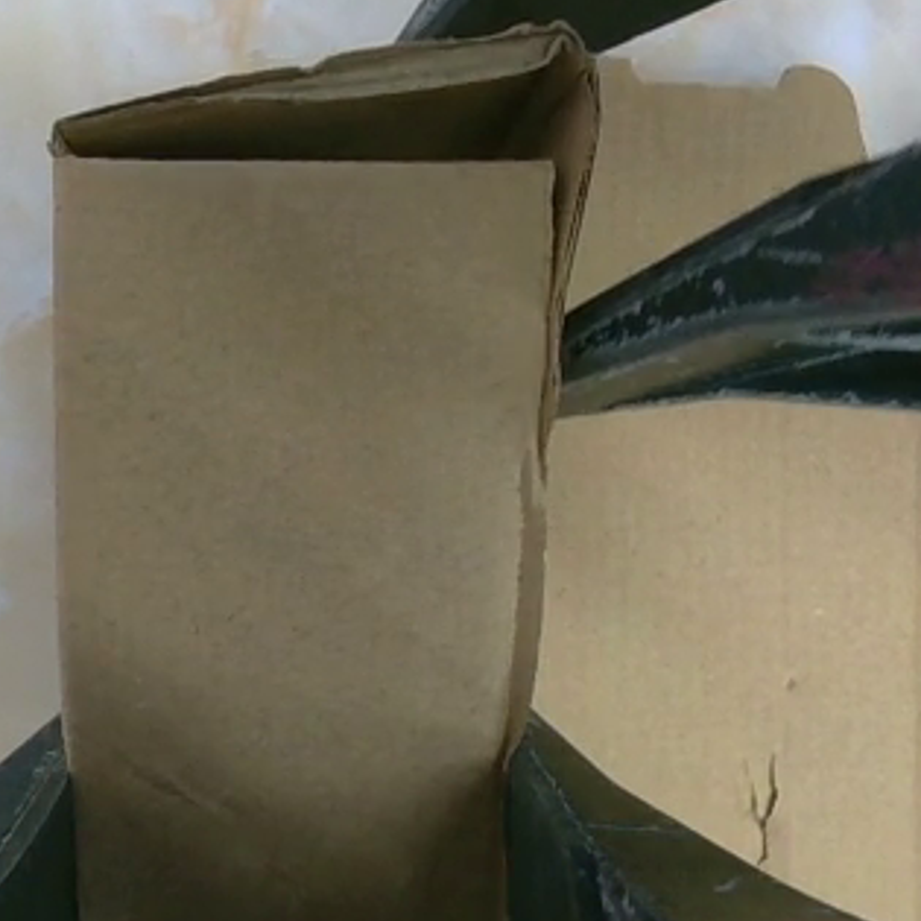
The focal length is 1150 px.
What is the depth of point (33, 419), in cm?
20.0
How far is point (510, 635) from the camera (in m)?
0.11
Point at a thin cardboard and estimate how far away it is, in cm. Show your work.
Position in the image: (311, 264)
Edges: (62, 652), (533, 652)
Size in the image = 533 − 62 = 471 px
Real size ≈ 4.7 cm
Depth = focal length × real size ÷ size in the image = 1150 × 4.7 ÷ 471 = 11.5 cm
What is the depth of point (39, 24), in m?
0.20
